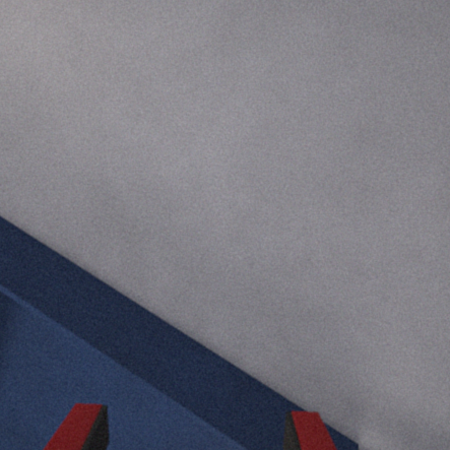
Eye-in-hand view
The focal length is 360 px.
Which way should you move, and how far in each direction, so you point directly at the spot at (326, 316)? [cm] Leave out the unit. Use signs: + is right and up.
6.2, 1.0
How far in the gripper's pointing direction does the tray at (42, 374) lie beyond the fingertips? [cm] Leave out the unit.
12.0
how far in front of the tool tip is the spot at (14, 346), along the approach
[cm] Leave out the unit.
12.5
